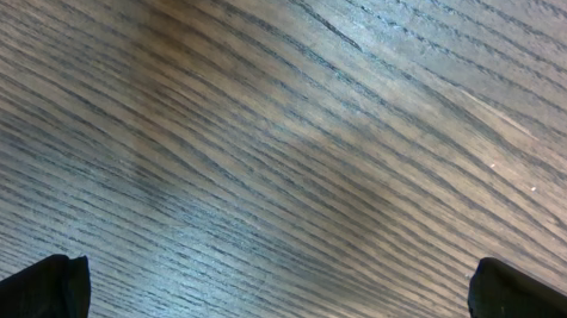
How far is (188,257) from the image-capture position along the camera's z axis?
0.436 feet

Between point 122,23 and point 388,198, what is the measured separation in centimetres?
10.0

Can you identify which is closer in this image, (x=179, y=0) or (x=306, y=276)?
(x=179, y=0)

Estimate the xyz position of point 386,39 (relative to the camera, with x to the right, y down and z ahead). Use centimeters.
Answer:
(3.1, -3.6, 11.6)

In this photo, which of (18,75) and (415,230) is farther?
(415,230)

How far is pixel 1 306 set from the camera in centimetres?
7.2

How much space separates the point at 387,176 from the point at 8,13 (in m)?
0.123

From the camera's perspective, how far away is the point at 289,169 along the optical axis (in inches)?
4.98

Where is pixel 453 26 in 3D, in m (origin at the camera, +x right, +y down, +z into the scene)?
(0.051, -0.040, 0.117)

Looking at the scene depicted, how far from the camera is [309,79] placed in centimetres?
11.7

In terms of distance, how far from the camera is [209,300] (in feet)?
0.458

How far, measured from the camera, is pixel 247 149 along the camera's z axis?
0.402ft

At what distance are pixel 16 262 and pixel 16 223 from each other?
15mm

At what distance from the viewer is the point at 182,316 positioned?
0.141 m

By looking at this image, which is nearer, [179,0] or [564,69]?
[179,0]

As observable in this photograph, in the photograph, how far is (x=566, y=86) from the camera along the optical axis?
128 mm

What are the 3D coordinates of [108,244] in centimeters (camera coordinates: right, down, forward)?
(-5.9, 2.9, 12.8)

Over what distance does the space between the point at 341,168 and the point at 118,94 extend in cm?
7.3

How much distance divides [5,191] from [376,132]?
4.68 inches

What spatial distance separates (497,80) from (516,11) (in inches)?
0.83

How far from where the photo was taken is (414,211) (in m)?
0.137
